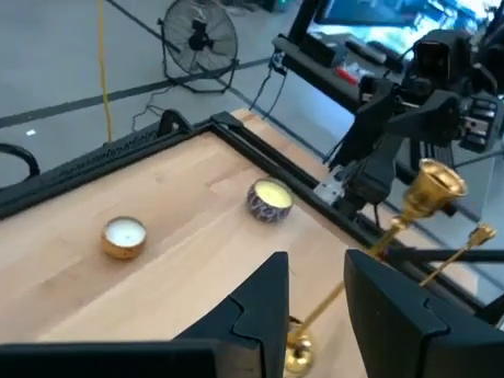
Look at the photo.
(1) How far away from the viewer does the candle stick holder at 437,186 sit in meters? No need to be exact.
Solution: The candle stick holder at 437,186 sits about 0.21m away.
(2) How much do the fingers need to go left or right to get in line with the candle stick holder at 437,186 in meters? No need to be exact.
Solution: Just about 0.08m to the right.
